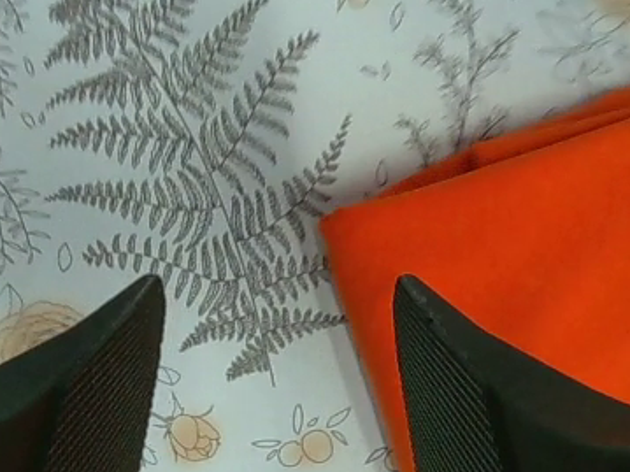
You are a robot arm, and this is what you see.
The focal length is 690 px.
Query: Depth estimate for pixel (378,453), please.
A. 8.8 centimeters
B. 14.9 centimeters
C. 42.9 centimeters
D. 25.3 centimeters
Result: D
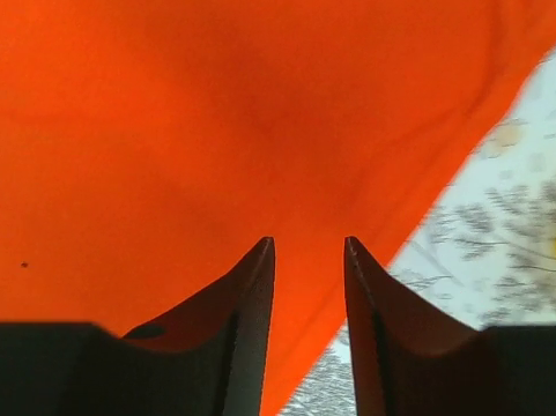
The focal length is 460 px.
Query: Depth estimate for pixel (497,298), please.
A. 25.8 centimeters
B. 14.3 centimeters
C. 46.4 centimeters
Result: A
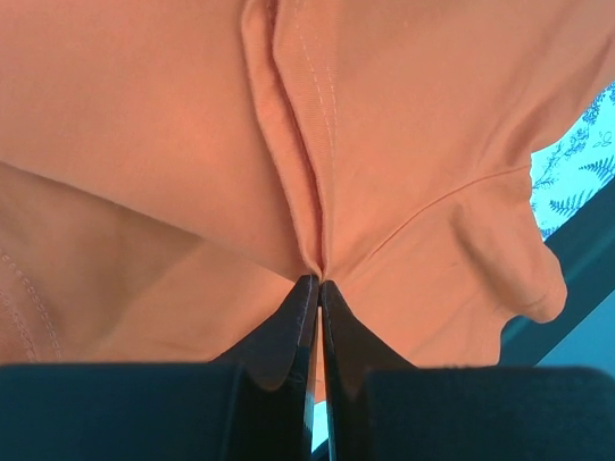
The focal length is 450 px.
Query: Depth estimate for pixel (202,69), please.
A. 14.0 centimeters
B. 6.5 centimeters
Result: A
